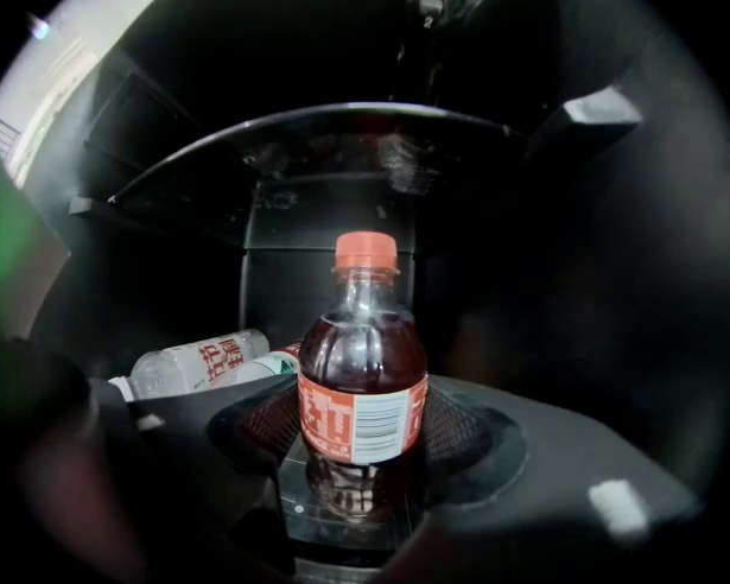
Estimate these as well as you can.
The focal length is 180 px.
The distance between the camera and the spot at (342, 253) comes out to 3.2 in.
The distance between the camera and the soda bottle at (361, 395) comes out to 2.4 in.
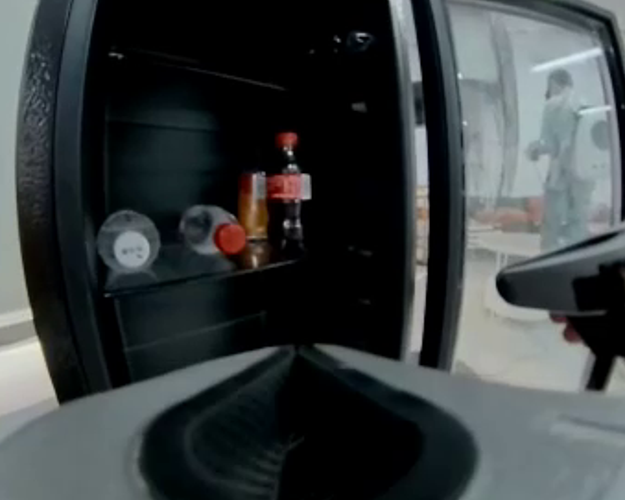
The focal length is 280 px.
The distance between the camera and the spot at (506, 72) comes out to 11.5 in.
The distance between the camera and the orange can at (253, 205) comes out to 18.3 in.
